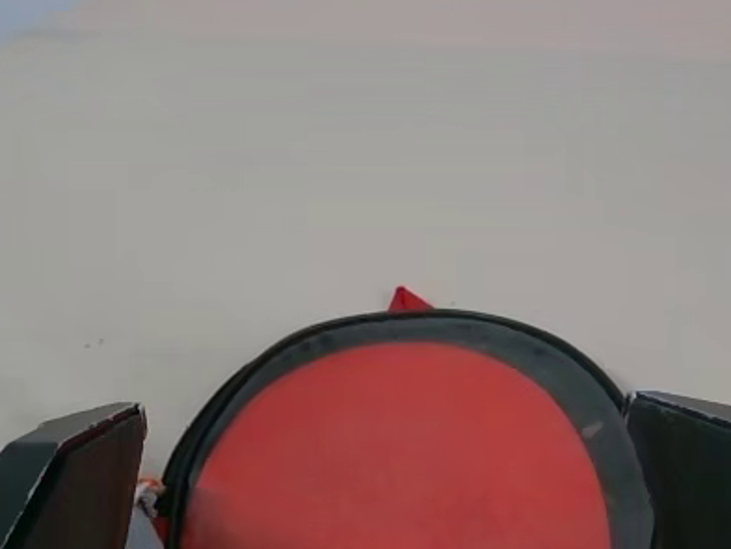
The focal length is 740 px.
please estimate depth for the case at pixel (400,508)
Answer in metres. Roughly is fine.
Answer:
Close to 0.24 metres.
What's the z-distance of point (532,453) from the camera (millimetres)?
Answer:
Somewhere near 250 millimetres.
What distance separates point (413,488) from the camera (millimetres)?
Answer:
Around 246 millimetres.
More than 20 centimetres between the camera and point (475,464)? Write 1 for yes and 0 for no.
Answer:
1
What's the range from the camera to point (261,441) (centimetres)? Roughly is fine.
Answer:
Approximately 27 centimetres.
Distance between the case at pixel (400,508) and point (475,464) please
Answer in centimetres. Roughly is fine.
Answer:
Around 3 centimetres, point to point.
